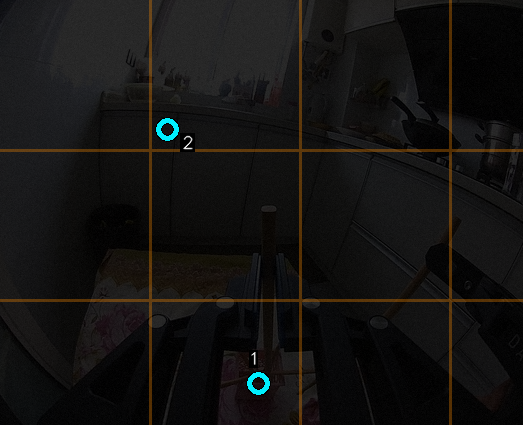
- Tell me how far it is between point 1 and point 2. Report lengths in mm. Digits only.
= 1010
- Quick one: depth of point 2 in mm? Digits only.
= 904
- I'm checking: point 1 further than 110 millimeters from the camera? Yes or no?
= yes
